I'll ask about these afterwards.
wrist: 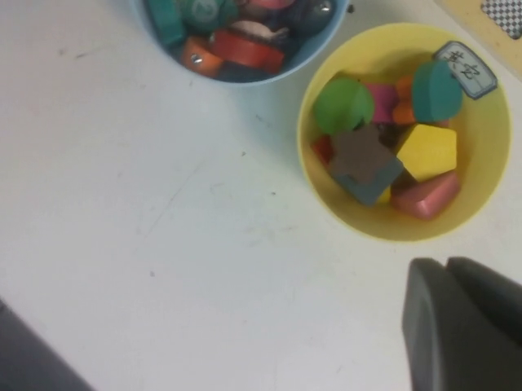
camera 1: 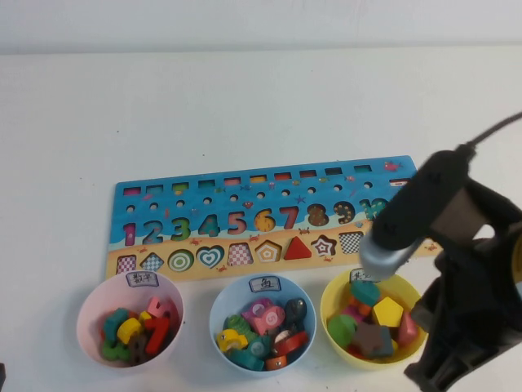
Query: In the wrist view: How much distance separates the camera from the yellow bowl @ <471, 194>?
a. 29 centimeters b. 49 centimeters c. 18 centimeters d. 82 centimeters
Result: a. 29 centimeters
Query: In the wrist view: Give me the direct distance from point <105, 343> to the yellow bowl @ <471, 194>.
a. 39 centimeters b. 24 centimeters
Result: b. 24 centimeters
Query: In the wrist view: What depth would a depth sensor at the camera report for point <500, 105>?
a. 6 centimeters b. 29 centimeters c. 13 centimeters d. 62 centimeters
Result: b. 29 centimeters
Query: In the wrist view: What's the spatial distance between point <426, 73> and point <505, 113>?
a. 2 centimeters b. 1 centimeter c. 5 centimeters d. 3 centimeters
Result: c. 5 centimeters
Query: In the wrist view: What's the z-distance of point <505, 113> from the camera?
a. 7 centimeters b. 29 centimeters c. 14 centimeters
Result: b. 29 centimeters
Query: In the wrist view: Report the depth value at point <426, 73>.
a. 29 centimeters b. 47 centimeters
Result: a. 29 centimeters
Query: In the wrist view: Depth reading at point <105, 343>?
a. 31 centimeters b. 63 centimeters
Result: a. 31 centimeters
